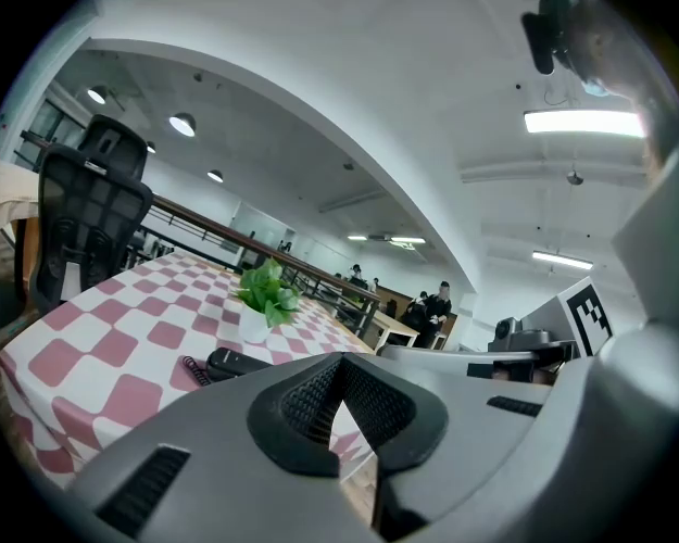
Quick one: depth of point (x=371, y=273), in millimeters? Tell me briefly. In this image, the depth of point (x=371, y=273) is roughly 5940 mm.
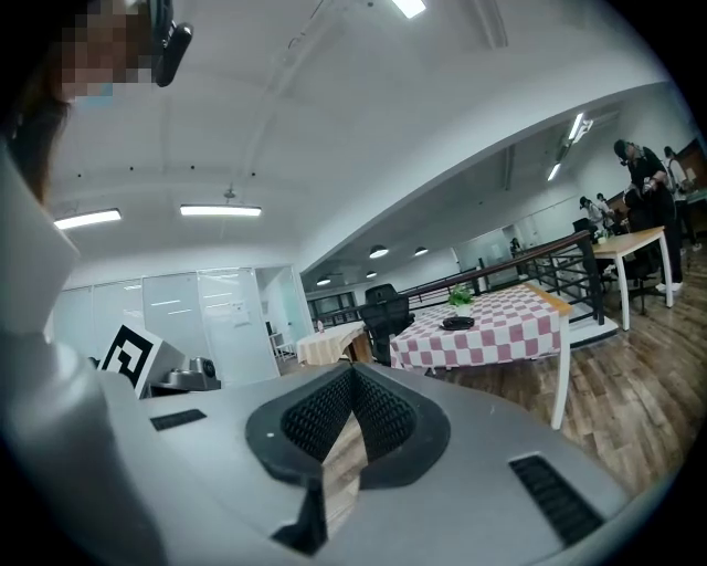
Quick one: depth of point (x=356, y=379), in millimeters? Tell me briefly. In this image, the depth of point (x=356, y=379) is roughly 98 mm.
